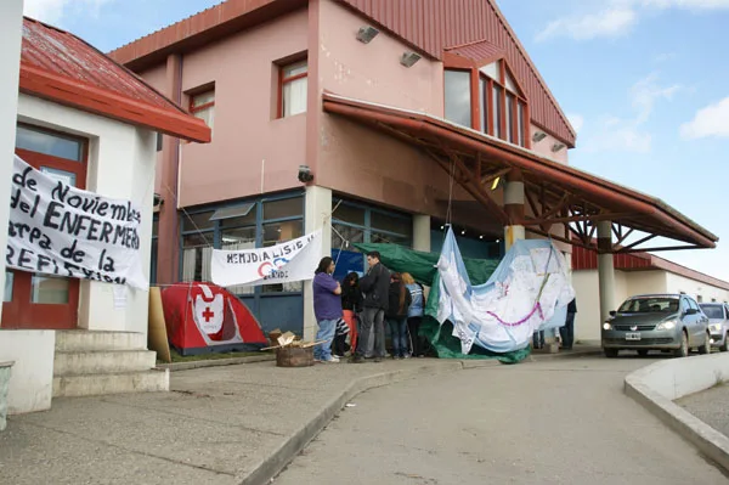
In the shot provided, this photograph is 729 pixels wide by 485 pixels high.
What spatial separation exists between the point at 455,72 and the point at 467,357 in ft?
27.5

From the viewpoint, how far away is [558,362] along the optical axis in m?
13.8

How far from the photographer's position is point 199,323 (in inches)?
448

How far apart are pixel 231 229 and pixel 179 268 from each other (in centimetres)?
176

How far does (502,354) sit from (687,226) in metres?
7.39

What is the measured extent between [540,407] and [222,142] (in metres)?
9.75

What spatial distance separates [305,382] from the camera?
27.6ft

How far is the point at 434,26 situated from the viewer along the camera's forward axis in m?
16.9

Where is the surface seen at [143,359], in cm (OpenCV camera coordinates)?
(-258, 137, 755)

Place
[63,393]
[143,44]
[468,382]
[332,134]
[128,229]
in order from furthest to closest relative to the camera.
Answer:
[143,44]
[332,134]
[468,382]
[128,229]
[63,393]

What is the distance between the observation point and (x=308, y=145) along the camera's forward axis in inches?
515

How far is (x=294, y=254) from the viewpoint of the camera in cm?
1193

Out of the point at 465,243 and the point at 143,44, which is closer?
the point at 143,44

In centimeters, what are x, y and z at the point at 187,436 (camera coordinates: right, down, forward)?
(-137, 151, 500)

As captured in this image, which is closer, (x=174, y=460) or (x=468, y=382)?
(x=174, y=460)

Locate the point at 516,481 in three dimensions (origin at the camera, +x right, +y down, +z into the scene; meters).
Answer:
(1.09, 1.70, 4.59)

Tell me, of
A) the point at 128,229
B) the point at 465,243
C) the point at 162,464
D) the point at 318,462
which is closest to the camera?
the point at 162,464

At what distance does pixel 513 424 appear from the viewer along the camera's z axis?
21.9ft

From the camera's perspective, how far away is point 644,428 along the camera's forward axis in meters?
6.56

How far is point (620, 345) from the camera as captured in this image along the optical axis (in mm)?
15227

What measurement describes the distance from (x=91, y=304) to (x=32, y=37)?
13.2 feet

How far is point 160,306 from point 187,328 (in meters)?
1.17

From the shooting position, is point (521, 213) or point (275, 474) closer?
point (275, 474)
